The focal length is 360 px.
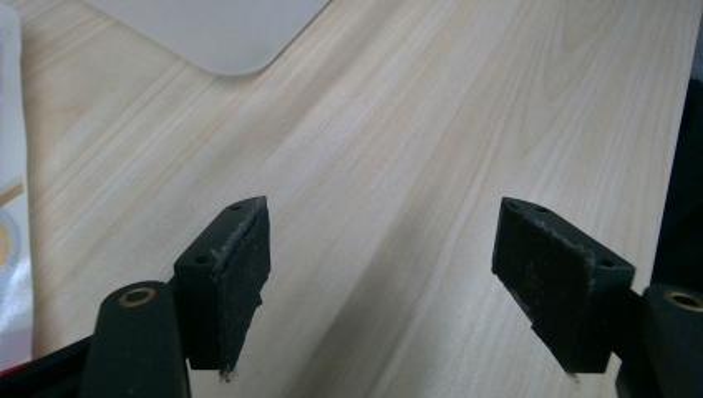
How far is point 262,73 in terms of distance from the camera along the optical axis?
16.9 centimetres

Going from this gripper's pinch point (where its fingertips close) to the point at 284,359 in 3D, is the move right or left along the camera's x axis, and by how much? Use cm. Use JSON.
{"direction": "left", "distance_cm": 3.2}

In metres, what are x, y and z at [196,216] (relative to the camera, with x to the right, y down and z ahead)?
(-0.059, 0.007, 0.138)

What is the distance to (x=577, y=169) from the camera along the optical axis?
0.558 ft

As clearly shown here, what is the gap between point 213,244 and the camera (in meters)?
0.07

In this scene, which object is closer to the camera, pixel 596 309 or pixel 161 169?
pixel 596 309

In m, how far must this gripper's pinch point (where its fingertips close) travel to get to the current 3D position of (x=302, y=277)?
0.04

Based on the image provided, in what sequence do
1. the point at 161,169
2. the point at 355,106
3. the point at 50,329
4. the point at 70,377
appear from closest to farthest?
the point at 70,377, the point at 50,329, the point at 161,169, the point at 355,106

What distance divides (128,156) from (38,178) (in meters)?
0.03

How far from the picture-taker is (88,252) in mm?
127

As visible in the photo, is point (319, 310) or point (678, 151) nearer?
point (319, 310)

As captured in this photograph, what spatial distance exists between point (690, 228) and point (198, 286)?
323 mm

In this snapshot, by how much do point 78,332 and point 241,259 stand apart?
0.09 m

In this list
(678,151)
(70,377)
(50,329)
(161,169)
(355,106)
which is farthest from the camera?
(678,151)

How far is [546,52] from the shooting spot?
201mm

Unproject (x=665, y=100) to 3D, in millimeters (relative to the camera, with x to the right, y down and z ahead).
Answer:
(174, -55, 198)

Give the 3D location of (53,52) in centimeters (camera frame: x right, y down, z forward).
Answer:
(-13.2, -6.5, 15.8)

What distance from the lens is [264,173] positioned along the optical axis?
0.15 meters

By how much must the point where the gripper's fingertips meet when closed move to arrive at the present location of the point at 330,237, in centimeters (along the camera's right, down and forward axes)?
(-1.8, 0.8, 2.8)

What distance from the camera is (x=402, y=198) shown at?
152 mm

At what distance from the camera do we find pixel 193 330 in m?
0.07

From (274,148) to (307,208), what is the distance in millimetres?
31

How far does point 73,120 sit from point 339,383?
5.81 inches

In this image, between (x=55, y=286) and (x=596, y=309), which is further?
(x=55, y=286)

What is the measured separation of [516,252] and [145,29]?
0.18 m

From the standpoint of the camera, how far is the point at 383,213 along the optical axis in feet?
0.49

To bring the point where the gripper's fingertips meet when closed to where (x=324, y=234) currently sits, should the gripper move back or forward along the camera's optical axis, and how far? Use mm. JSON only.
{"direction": "forward", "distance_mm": 28}
